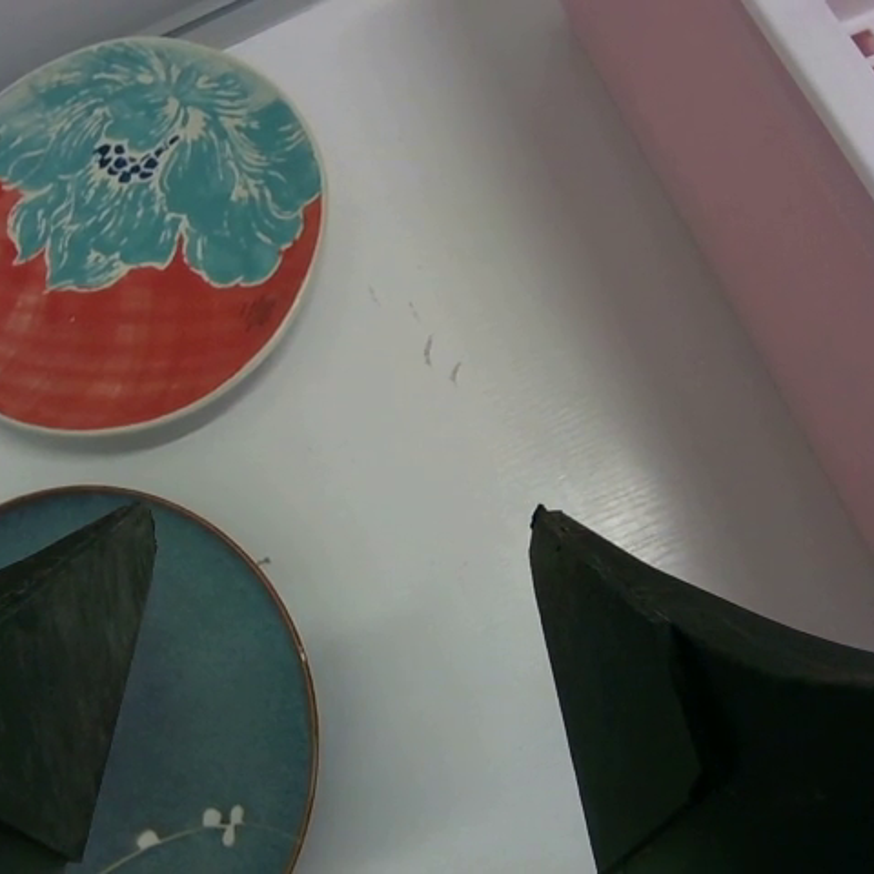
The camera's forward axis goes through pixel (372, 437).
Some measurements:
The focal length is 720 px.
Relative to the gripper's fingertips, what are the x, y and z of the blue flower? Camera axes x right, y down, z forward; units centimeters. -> -11.6, -17.2, 22.6
